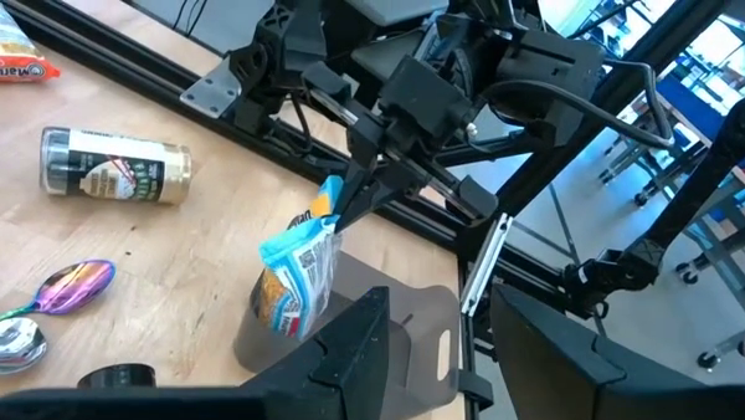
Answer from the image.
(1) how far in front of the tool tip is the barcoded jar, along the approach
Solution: Looks like 24.6 centimeters.
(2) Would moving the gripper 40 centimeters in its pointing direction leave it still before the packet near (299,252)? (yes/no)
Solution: no
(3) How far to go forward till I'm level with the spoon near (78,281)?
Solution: 17.5 centimeters in the pointing direction.
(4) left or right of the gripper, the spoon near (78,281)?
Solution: It's left for the spoon near (78,281).
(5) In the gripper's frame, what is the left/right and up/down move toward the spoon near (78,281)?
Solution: The alignment correction needed for the spoon near (78,281) in the end effector's frame is 25.8 centimeters left and 8.7 centimeters down.
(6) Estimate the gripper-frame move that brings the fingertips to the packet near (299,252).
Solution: Go 8.0 centimeters left, 5.6 centimeters down and 15.9 centimeters forward.
